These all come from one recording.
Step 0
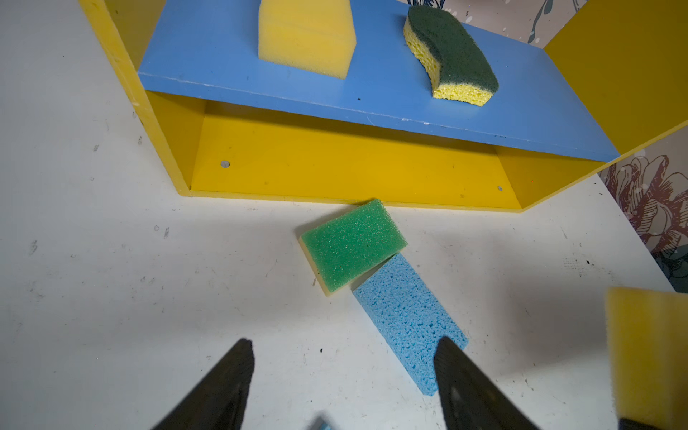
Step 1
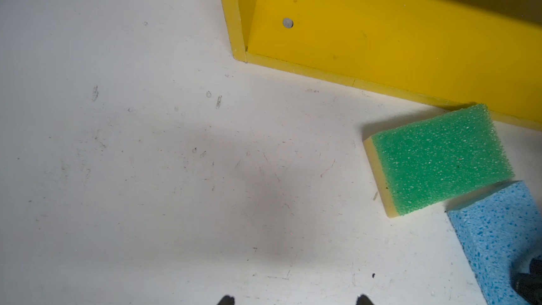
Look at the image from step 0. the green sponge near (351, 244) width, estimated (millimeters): 69
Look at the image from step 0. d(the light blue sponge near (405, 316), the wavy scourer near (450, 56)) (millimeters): 249
